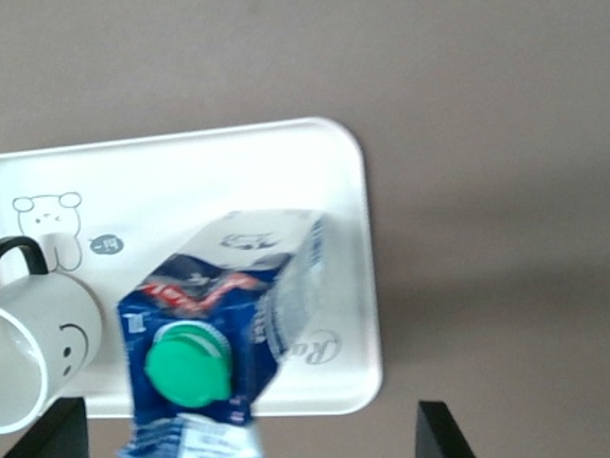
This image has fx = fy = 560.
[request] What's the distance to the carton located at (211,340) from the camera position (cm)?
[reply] 22.3 cm
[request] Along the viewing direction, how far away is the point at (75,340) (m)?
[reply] 0.405 m
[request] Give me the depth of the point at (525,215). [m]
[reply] 0.382 m
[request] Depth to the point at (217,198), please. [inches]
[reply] 16.1 in
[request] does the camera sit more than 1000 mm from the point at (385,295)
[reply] no
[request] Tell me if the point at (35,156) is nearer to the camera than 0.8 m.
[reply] yes
